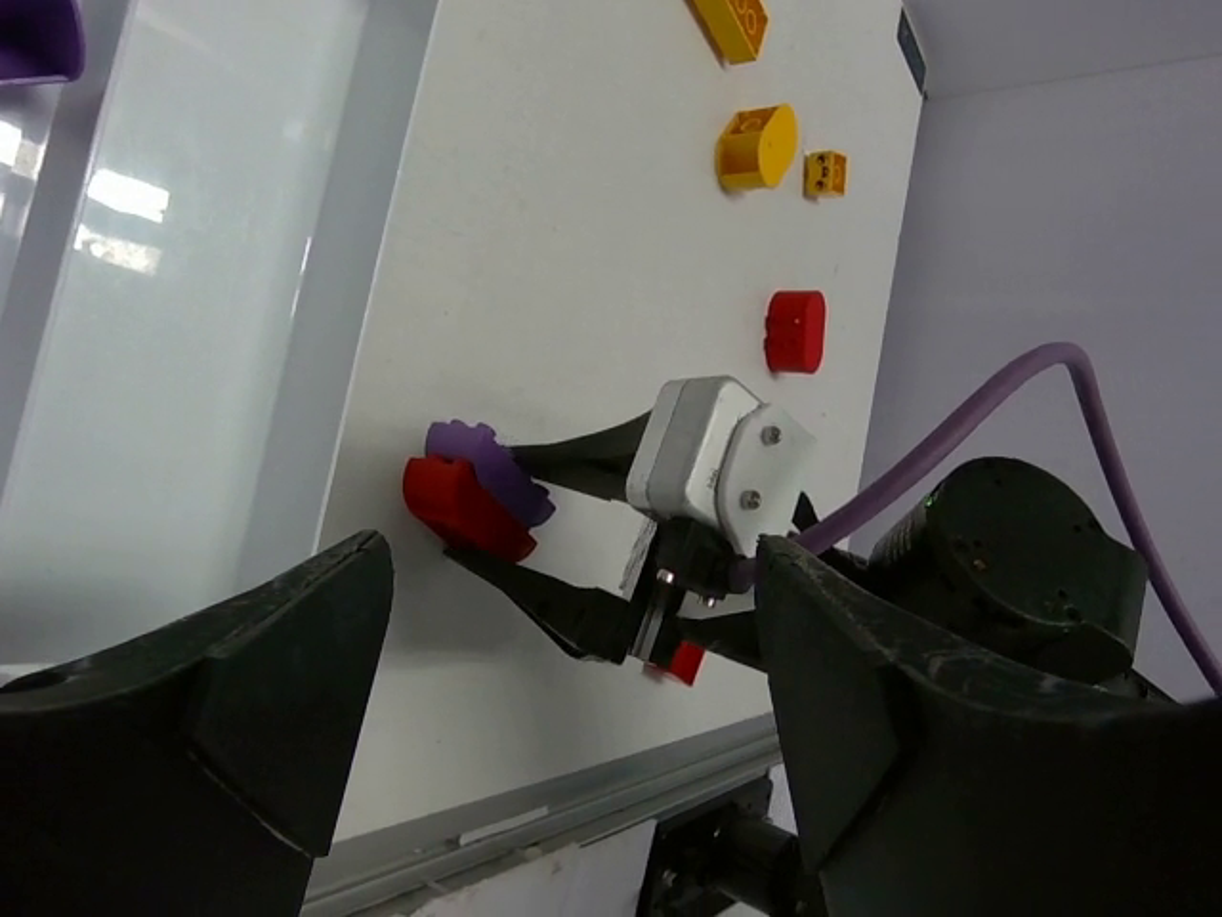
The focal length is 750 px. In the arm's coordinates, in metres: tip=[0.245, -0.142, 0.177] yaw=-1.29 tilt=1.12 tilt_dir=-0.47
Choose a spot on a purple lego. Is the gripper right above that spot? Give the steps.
Purple lego: at (451, 440)
Going straight down, the gripper lands at: (177, 470)
Offset right in the image ≈ 0.108 m
Offset up in the image ≈ 0.000 m
Image right, in the arm's axes = (cos(yaw), sin(yaw)) = (cos(-1.29), sin(-1.29)) = (0.277, -0.961)
Image up, in the arm's axes = (-sin(yaw), cos(yaw)) = (0.961, 0.277)
Move = offset right × image right + offset up × image up = 0.108 × (0.277, -0.961) + 0.000 × (0.961, 0.277) = (0.030, -0.104) m
Target = tip + move = (0.245, -0.142) + (0.030, -0.104) = (0.275, -0.246) m
Length of the move = √(0.030² + (-0.104)²) = 0.108 m
Lined up (within 0.02 m)? 0.108 ≥ 0.02, so no
